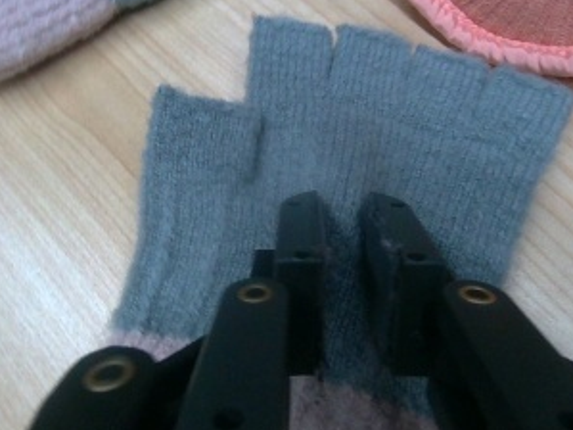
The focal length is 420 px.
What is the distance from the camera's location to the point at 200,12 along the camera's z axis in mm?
149

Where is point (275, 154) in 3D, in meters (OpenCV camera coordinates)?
(-0.003, -0.016, 0.109)

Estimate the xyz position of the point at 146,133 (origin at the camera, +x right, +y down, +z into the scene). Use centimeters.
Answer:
(-4.4, -2.6, 13.1)

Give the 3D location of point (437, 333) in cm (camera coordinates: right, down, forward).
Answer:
(2.6, 2.1, 7.2)

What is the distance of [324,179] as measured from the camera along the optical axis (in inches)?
4.06

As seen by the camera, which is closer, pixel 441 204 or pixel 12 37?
pixel 441 204

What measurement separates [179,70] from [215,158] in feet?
0.17

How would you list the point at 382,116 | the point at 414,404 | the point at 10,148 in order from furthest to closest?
the point at 10,148, the point at 382,116, the point at 414,404

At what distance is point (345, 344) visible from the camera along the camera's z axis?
91mm

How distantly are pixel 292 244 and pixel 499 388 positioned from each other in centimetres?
4.1

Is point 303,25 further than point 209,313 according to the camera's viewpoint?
Yes

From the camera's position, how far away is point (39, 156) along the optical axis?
131mm

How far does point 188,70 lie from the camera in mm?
141

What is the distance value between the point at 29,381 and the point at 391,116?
0.12 m

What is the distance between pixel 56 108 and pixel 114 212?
0.142ft

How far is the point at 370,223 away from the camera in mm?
90

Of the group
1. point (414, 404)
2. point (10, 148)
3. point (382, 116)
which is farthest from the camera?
point (10, 148)

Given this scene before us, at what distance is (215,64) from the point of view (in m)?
0.14

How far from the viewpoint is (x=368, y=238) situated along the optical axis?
9.0 cm

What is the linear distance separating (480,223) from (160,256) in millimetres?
78

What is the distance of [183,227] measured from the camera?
0.10 m

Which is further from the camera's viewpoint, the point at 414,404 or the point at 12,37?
the point at 12,37

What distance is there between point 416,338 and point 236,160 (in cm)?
6.0
